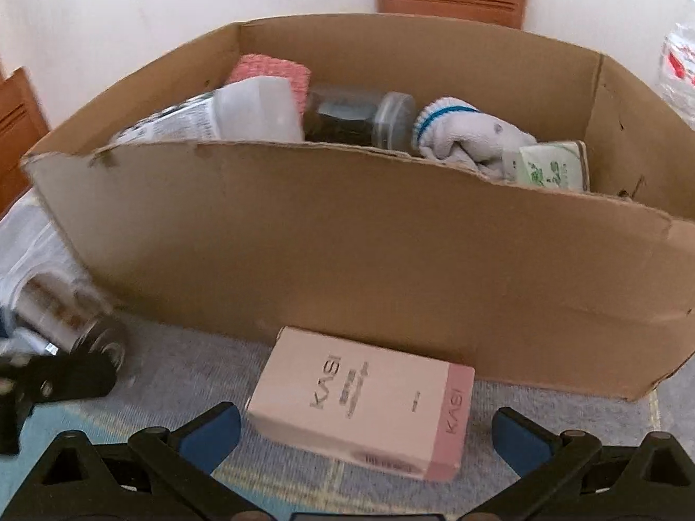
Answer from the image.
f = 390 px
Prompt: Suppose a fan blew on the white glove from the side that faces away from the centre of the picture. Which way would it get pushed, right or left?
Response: left

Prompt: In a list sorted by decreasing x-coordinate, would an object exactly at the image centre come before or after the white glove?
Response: after

